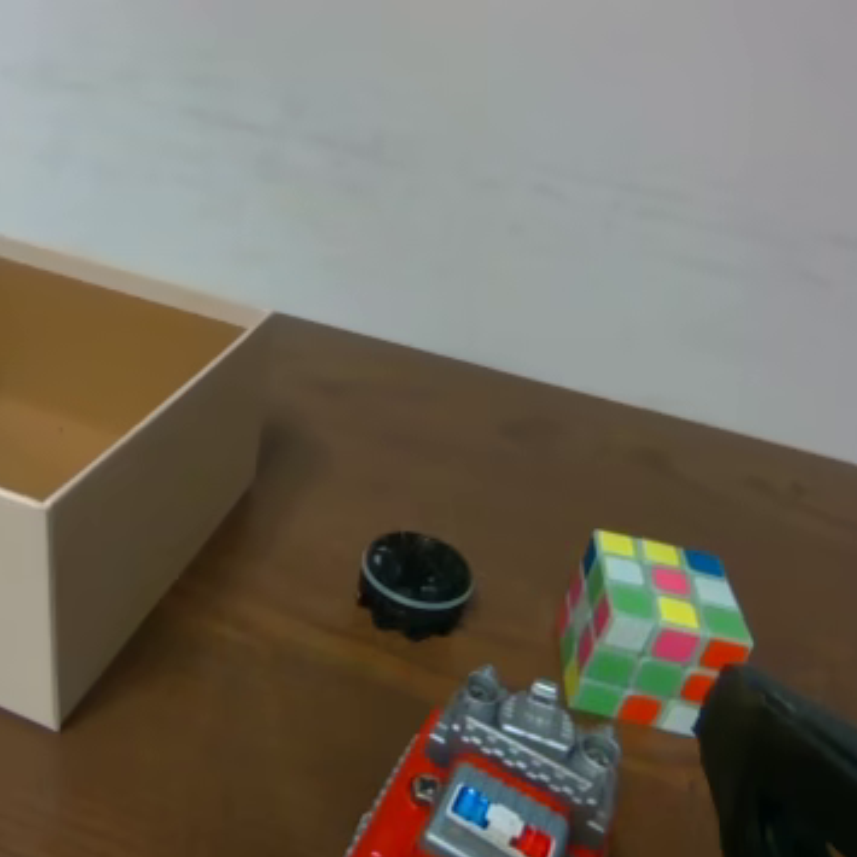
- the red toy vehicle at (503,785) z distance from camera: 21.4 cm.
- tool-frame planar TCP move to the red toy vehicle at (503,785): 4.8 cm right and 10.6 cm down.
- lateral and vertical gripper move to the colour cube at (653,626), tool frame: 12.4 cm right and 12.2 cm down.
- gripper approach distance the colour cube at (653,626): 17.1 cm.
